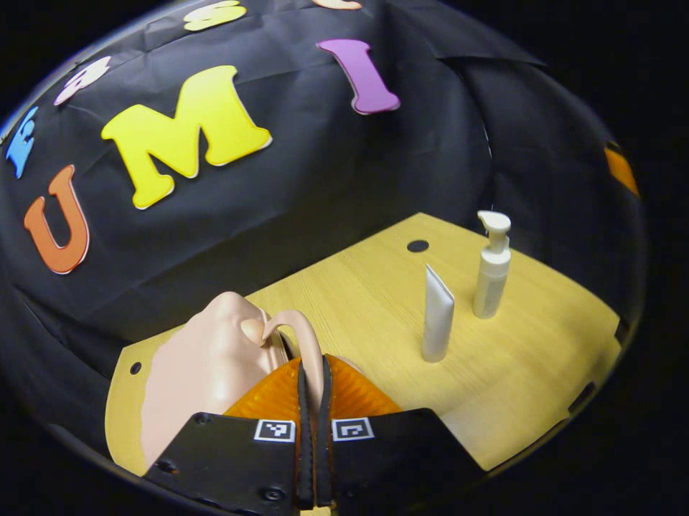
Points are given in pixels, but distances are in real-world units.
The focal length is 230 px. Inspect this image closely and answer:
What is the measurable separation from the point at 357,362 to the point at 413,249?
319mm

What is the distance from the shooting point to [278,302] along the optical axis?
0.47 meters

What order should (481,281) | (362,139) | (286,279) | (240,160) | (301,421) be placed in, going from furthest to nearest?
(286,279) > (362,139) > (240,160) > (481,281) > (301,421)

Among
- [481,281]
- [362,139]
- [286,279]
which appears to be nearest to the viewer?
[481,281]

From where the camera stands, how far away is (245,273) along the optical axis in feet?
1.59

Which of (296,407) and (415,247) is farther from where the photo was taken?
(415,247)

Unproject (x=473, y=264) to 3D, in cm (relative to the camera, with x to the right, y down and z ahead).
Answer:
(26.7, 1.3, 41.7)

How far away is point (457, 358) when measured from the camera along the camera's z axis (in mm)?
263

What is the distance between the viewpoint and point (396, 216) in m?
0.59

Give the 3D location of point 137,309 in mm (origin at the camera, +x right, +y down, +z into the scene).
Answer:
(-531, 155, 393)

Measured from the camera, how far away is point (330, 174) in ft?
1.53

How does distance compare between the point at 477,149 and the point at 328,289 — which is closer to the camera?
the point at 328,289

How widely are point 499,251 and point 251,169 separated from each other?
448 millimetres

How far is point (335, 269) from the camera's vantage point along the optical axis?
0.53 metres

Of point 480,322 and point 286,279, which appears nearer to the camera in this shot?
point 480,322

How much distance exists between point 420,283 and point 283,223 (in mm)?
316

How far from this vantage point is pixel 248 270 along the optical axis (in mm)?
485

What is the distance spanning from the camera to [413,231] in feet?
1.91

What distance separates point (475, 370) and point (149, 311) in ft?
2.30

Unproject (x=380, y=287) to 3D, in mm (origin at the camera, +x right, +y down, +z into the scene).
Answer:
(72, 66, 438)

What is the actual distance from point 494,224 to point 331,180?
14.25 inches

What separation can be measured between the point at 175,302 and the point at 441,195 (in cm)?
79.9

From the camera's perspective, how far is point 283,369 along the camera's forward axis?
116 millimetres
